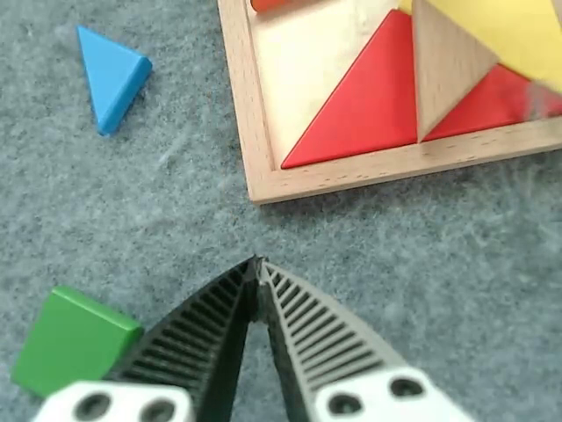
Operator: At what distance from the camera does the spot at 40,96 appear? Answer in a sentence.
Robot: Along the camera's viewing axis, the spot at 40,96 is 16.3 cm out.
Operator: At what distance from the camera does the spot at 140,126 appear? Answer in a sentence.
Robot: Along the camera's viewing axis, the spot at 140,126 is 15.4 cm out.
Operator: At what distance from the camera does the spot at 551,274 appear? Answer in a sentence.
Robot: Along the camera's viewing axis, the spot at 551,274 is 12.4 cm out.
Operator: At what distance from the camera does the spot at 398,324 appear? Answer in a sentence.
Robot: Along the camera's viewing axis, the spot at 398,324 is 12.9 cm out.
